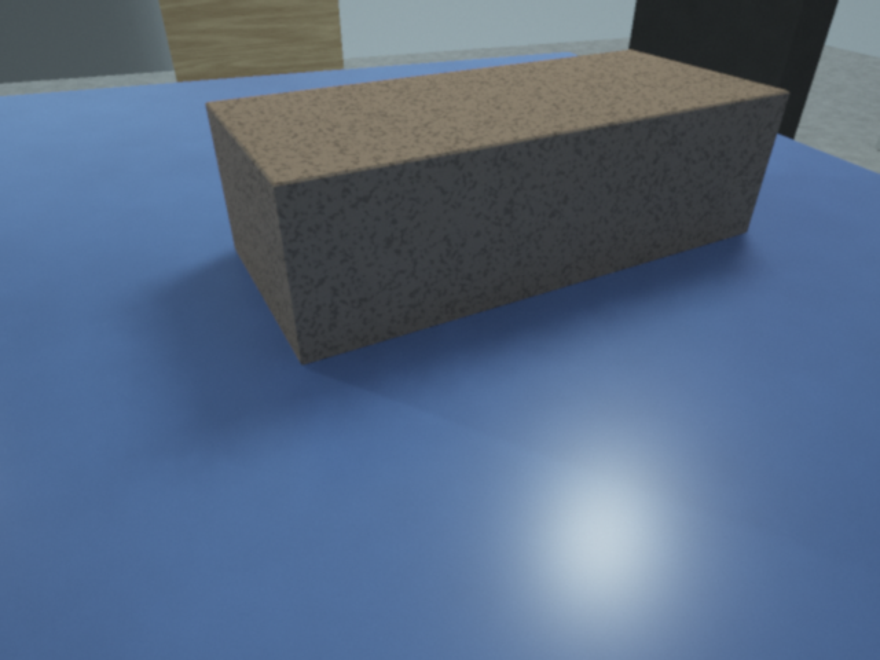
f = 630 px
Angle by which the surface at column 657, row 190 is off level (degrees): 90
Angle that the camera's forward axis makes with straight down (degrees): 55
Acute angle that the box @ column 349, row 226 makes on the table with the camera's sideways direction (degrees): 28
